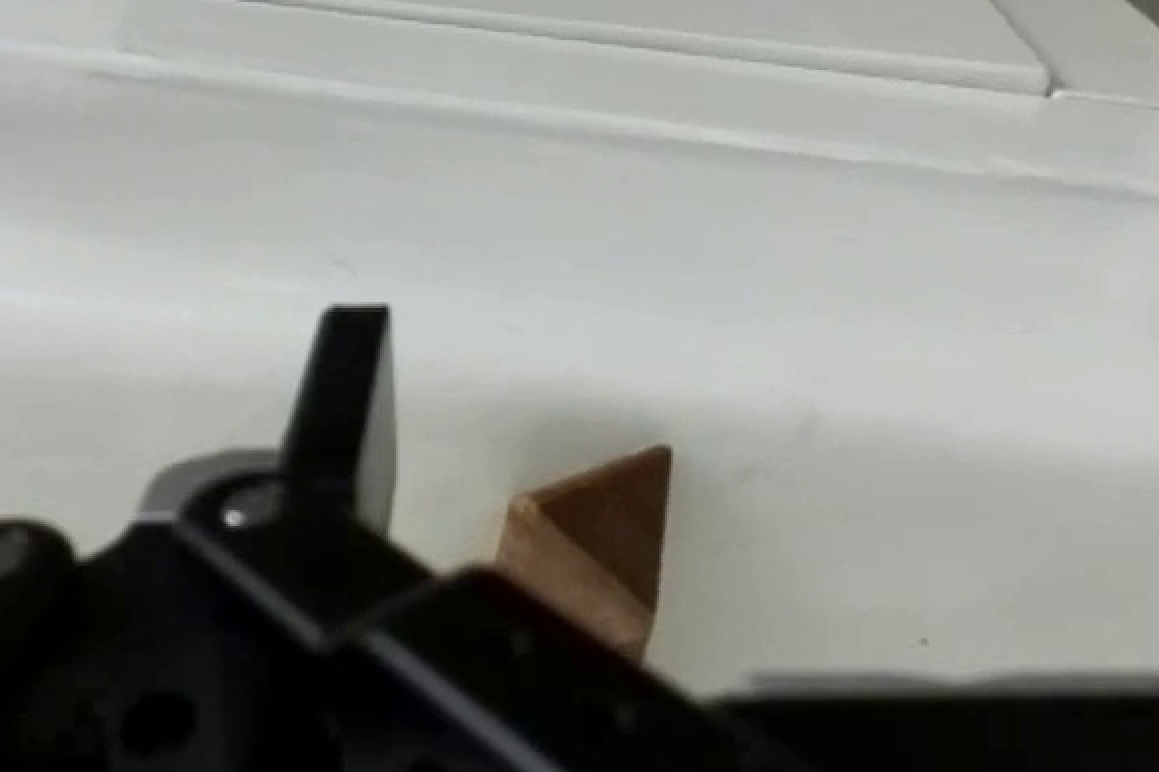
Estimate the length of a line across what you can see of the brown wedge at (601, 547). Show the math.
Physical size ~ 2.2 cm
Edges: (499, 536), (661, 554)
Size in the image = sqrt((661 - 499)**2 + (554 - 536)**2) = 163 px
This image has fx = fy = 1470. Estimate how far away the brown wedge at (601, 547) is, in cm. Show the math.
Depth = focal length * physical size / size in the image = 1470 * 2.2 / 163 = 19.8 cm
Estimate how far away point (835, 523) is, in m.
0.209
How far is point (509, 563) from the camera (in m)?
0.203
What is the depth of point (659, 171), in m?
0.265
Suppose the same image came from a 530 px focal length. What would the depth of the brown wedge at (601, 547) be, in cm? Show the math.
Depth = focal length * physical size / size in the image = 530 * 2.2 / 163 = 7.2 cm
